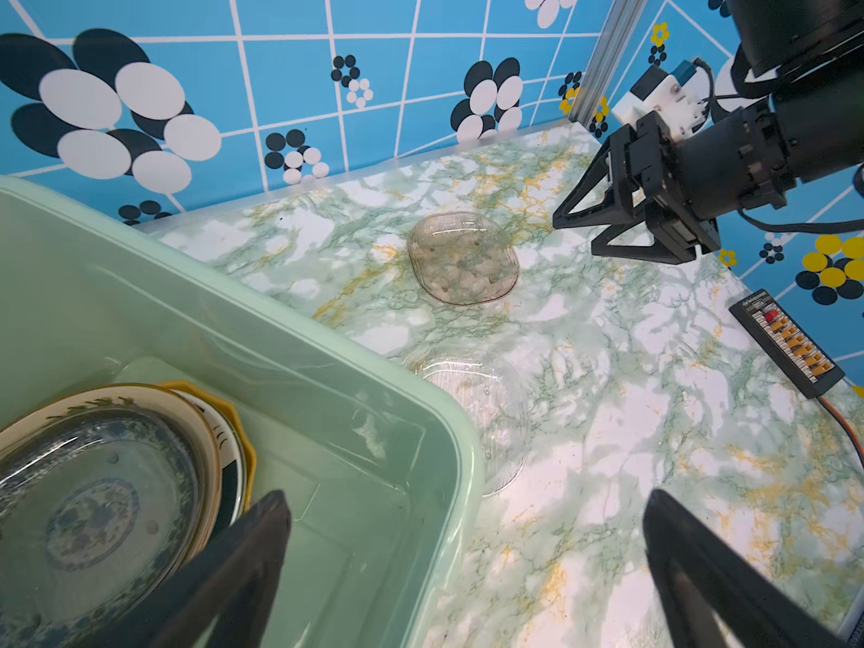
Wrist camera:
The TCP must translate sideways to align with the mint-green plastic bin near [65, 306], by 303 millimetres left.
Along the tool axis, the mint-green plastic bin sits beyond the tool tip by 185 millimetres.
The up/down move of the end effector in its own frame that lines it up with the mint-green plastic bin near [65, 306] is 39 millimetres down.
